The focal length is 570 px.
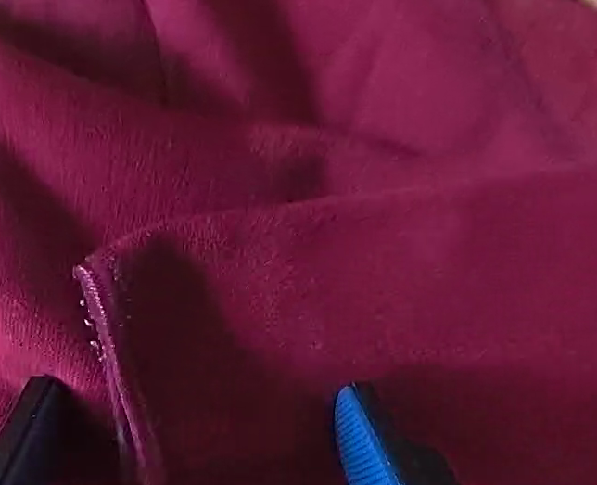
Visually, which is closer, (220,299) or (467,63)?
(220,299)

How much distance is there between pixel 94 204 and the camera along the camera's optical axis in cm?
11.2

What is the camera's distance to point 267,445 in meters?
0.107

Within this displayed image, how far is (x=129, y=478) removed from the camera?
96mm

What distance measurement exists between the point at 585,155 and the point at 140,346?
14.4cm

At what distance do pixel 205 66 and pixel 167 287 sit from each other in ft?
0.189

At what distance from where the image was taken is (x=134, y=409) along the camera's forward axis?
0.097 m

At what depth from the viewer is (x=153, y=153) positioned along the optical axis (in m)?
0.118

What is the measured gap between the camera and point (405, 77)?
0.512 ft

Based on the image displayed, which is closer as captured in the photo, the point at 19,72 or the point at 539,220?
the point at 19,72

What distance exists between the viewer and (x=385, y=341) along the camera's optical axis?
123mm

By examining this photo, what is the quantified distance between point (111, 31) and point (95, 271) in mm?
64

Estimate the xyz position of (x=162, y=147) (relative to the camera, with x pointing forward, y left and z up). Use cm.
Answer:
(11.9, 2.9, 2.0)

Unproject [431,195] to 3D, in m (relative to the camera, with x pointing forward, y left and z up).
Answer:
(0.136, -0.033, 0.011)

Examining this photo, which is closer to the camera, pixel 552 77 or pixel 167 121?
pixel 167 121

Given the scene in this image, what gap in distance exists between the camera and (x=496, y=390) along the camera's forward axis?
0.407 ft

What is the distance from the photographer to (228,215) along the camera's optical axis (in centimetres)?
11.9

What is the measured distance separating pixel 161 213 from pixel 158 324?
0.024m

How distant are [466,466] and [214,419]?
5.8cm

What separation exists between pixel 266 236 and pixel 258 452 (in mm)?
45

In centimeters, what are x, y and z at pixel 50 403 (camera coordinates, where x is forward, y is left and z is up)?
(9.7, 4.6, -3.1)
